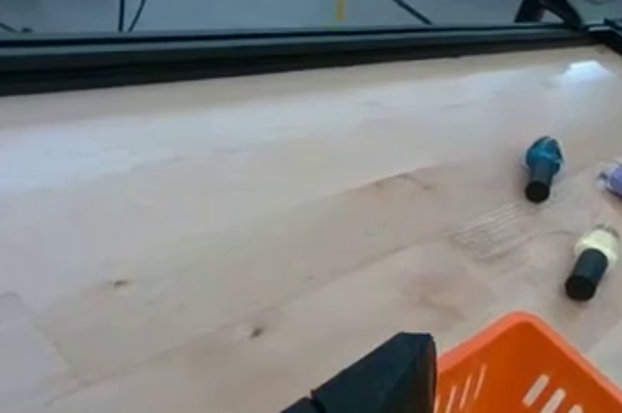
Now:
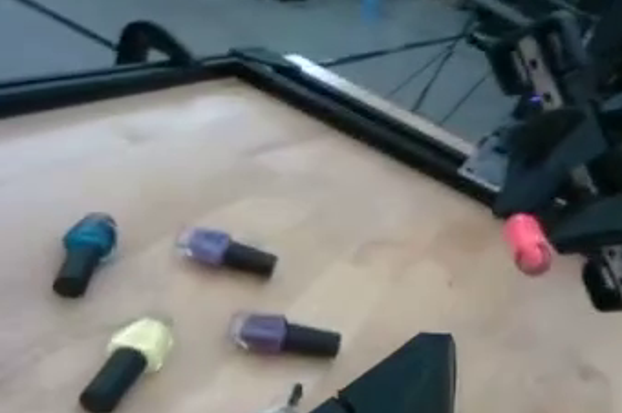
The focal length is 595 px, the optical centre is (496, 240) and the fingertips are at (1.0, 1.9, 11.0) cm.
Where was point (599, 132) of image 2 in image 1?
out of view
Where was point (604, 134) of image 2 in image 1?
out of view
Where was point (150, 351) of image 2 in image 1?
[611, 257]
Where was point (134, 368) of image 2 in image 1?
[600, 268]
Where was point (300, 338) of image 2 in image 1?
out of view
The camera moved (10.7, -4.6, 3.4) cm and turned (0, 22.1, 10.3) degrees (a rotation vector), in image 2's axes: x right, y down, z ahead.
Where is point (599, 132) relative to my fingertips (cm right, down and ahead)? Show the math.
Same point in image 1: out of view, so can't triangulate
Estimated depth ≈ 31.7 cm
Right of the camera = (x - centre x) × depth / focal length = (599 - 496) × 31.7 / 595 = 5.5 cm
Down from the camera = (y - centre y) × depth / focal length = (132 - 240) × 31.7 / 595 = -5.8 cm
From the fingertips = (right, down, depth) - fingertips = (5.5, -5.8, 31.7) - (1.0, 1.9, 11.0) = (4.5, -7.7, 20.7) cm
Would closing now pinch that exact spot? no
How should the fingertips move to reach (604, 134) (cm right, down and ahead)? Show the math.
Same point in image 1: out of view, so can't triangulate
Estimated depth ≈ 33.4 cm
Right of the camera = (x - centre x) × depth / focal length = (604 - 496) × 33.4 / 595 = 6.1 cm
Down from the camera = (y - centre y) × depth / focal length = (134 - 240) × 33.4 / 595 = -6.0 cm
From the fingertips = (right, down, depth) - fingertips = (6.1, -6.0, 33.4) - (1.0, 1.9, 11.0) = (5.1, -7.9, 22.4) cm
Would closing now pinch that exact spot? no
